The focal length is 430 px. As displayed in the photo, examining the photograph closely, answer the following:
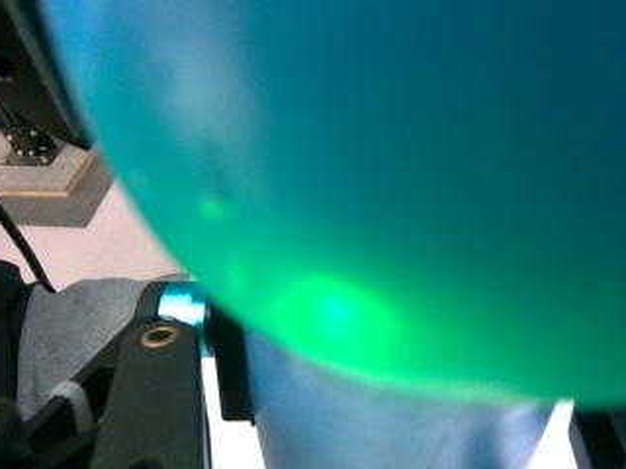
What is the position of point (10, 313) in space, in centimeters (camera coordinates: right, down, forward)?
(-23.6, 6.2, 33.7)

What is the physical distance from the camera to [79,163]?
56.10 inches

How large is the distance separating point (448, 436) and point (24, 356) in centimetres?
33.9

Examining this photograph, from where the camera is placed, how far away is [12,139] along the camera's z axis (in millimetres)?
1404

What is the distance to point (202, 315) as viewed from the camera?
90 mm

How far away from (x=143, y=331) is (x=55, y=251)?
1.310 m

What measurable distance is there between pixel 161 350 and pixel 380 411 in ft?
0.123

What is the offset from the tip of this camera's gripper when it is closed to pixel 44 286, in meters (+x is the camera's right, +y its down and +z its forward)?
(-0.261, 0.042, 0.287)

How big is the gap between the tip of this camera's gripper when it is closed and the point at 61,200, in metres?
1.467

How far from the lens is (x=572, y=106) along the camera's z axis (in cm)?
3.8

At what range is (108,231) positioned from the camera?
4.054ft

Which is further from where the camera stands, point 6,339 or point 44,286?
point 44,286

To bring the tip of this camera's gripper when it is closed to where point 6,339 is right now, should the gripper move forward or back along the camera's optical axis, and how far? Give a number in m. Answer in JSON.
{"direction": "forward", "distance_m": 0.203}

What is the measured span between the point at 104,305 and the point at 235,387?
11.62 inches

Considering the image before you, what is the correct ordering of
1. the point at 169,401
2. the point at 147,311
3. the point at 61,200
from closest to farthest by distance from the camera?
the point at 169,401
the point at 147,311
the point at 61,200

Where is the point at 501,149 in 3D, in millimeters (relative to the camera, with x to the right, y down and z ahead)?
(18, -8, 40)

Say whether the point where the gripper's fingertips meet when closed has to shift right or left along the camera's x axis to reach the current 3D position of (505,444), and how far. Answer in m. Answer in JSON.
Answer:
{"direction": "right", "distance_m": 0.021}

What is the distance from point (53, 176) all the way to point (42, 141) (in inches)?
6.14

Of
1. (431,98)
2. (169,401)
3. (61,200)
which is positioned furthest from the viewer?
(61,200)

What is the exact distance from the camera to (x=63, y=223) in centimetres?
126.7

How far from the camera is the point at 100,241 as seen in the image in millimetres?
1213

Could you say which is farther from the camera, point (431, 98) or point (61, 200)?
point (61, 200)

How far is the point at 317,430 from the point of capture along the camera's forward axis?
0.076 metres

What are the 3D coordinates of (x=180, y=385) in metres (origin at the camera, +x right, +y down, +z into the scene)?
(-0.020, 0.023, 0.065)

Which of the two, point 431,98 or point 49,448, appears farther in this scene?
point 49,448

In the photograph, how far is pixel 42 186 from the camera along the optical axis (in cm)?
135.9

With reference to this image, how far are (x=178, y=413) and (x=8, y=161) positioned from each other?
1.746 meters
